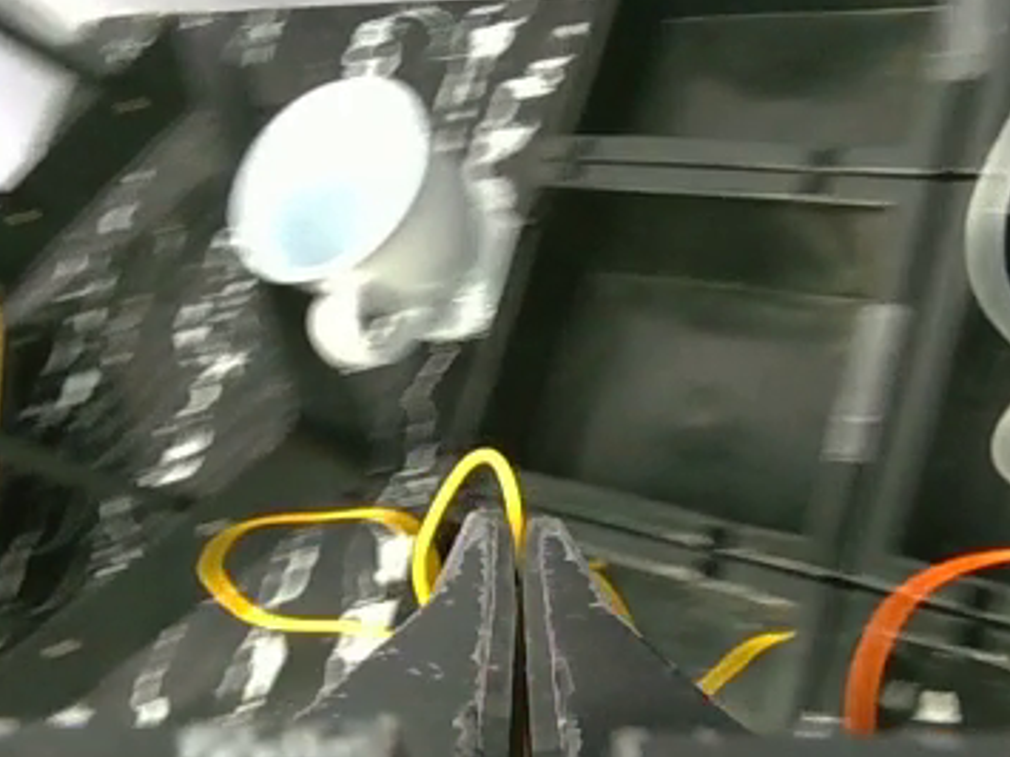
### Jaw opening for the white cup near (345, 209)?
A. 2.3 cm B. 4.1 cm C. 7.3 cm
C. 7.3 cm

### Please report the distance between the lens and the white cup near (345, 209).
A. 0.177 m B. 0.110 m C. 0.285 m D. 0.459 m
D. 0.459 m

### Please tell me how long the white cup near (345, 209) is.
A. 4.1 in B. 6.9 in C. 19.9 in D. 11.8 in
A. 4.1 in

